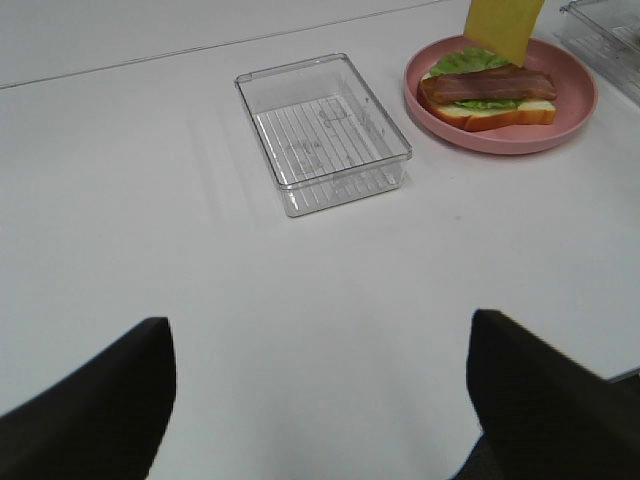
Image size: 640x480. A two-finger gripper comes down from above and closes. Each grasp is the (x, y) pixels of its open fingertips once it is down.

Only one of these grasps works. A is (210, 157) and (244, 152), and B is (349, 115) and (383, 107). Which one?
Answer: B

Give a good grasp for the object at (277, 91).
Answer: [[341, 113], [400, 120]]

